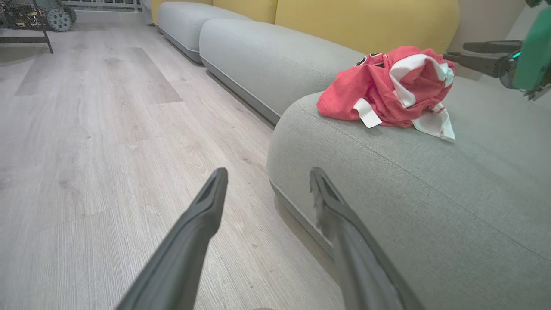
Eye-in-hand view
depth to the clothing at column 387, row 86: 364 mm
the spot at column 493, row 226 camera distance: 264 mm
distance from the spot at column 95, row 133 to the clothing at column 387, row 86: 1022 mm
